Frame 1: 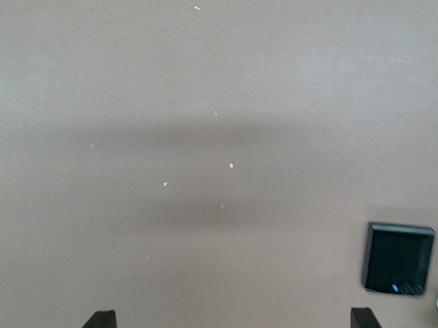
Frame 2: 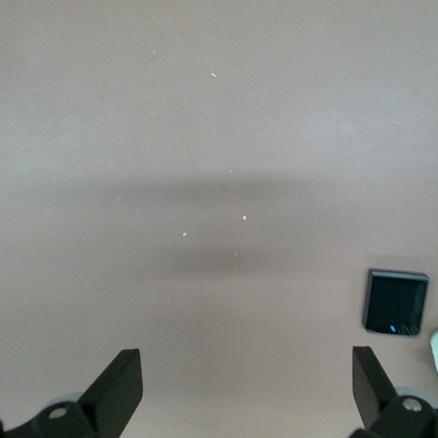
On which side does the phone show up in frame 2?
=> right
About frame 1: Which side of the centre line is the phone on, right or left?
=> right
